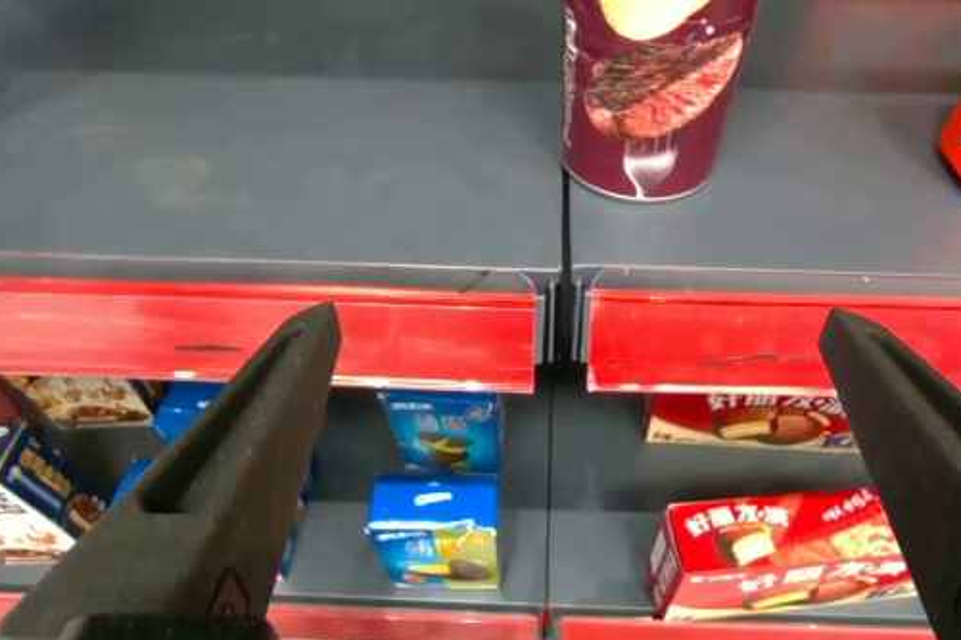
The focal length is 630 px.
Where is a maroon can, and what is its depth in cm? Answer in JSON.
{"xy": [655, 50], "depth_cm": 20.4}
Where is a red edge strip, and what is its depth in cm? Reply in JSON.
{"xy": [468, 631], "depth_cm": 53.0}
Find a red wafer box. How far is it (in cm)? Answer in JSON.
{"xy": [758, 554], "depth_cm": 43.8}
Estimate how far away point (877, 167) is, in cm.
26.8
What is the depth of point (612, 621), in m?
0.518
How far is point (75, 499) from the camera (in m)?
0.528
